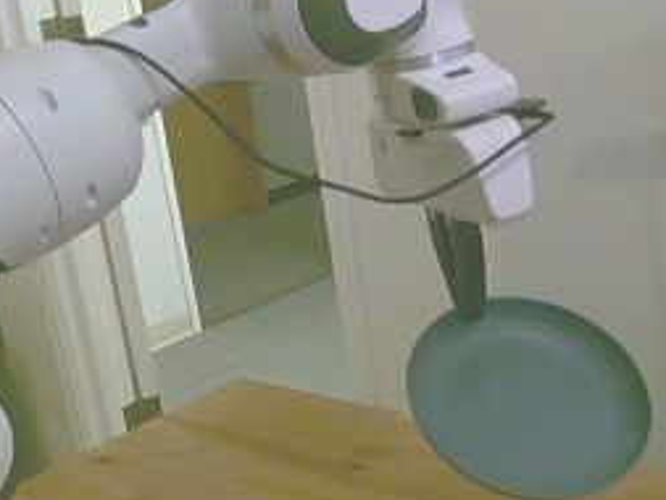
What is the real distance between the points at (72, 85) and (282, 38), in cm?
18.5
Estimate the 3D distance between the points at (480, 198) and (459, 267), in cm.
10.0
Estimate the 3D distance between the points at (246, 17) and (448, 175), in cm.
18.8
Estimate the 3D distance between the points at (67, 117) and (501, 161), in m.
0.31
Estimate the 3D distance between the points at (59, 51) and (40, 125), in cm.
5.3
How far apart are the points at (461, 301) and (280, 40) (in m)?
0.27
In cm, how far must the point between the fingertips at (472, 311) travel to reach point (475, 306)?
1.2
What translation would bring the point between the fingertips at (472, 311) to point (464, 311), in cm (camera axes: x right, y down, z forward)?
-0.7, 0.0, -1.0
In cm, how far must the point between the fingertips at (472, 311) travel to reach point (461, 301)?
1.8
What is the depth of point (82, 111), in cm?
53.0
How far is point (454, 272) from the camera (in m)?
0.83
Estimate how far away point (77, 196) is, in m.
0.53
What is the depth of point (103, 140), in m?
0.54
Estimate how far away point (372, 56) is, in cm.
68.8
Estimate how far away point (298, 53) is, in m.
0.68
